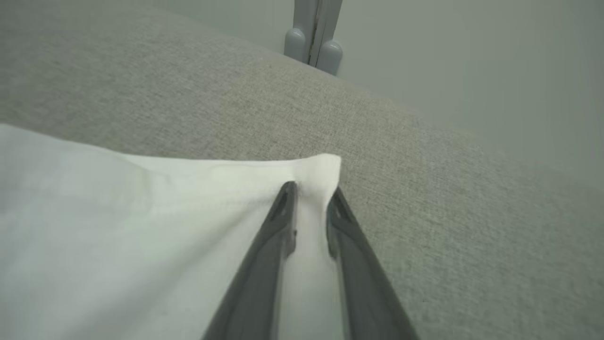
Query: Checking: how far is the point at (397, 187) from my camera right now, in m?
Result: 0.124 metres
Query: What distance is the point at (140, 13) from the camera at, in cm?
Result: 17.7 centimetres
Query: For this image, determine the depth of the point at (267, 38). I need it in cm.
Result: 44.3 centimetres
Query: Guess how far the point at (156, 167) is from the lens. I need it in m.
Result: 0.100 metres
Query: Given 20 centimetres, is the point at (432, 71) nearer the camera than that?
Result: no
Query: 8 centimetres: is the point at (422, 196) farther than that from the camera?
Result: yes
